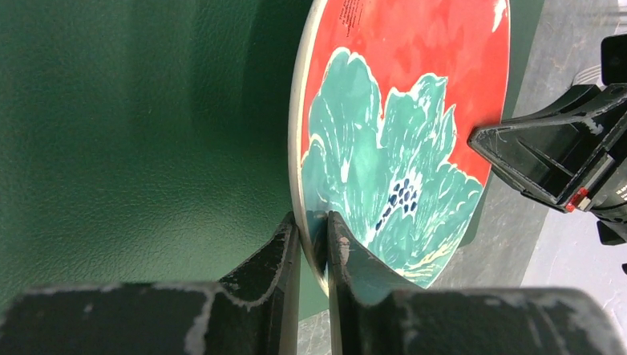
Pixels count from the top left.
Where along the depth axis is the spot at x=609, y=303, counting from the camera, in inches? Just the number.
26
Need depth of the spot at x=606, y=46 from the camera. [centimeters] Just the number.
28
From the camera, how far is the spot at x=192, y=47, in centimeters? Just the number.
13
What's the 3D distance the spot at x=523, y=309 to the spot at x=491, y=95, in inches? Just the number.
10
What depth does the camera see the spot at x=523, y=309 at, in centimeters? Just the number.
3
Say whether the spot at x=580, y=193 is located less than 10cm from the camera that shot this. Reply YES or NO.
NO
